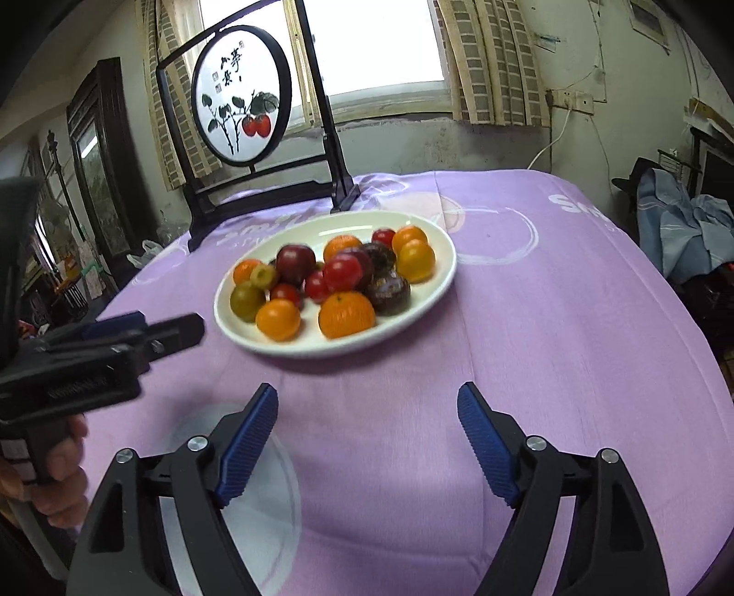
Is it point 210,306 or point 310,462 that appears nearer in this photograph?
point 310,462

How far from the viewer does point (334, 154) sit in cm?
41.5

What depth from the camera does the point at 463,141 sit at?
2.881 feet

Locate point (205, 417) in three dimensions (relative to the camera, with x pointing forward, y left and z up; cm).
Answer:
(19.9, 13.8, -8.9)

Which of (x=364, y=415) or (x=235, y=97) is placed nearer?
(x=364, y=415)

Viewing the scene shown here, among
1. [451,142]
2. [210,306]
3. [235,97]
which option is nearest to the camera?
[210,306]

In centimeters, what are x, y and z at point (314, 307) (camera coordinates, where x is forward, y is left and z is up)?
(27.3, 5.4, 0.4)

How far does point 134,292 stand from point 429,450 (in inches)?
22.52

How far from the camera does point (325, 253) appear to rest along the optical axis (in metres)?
0.296

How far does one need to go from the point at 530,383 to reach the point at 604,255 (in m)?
0.223

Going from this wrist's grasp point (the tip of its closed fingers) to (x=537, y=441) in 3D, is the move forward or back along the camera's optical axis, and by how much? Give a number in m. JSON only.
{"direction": "back", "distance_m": 0.060}

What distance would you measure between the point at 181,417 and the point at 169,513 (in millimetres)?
92

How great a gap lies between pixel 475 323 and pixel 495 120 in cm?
79.1

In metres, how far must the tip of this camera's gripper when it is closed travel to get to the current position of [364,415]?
0.066

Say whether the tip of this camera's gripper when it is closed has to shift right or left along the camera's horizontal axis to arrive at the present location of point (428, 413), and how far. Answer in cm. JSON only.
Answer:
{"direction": "right", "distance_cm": 3.8}

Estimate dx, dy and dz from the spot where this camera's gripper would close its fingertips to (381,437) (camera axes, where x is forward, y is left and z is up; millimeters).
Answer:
(41, -7, -44)

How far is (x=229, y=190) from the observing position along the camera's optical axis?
1.154 metres

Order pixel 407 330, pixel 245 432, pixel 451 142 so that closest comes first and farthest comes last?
pixel 245 432 → pixel 407 330 → pixel 451 142

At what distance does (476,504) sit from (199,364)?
269 mm

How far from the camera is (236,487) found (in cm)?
6.5

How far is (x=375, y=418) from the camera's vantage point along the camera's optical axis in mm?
182

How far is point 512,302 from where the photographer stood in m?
0.232

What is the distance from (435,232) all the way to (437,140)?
0.836 m

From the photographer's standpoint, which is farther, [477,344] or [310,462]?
[477,344]

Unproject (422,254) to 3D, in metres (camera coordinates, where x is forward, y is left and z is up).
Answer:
(0.258, -0.050, 0.054)

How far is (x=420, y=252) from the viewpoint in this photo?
25.8 cm

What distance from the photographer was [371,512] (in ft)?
0.434
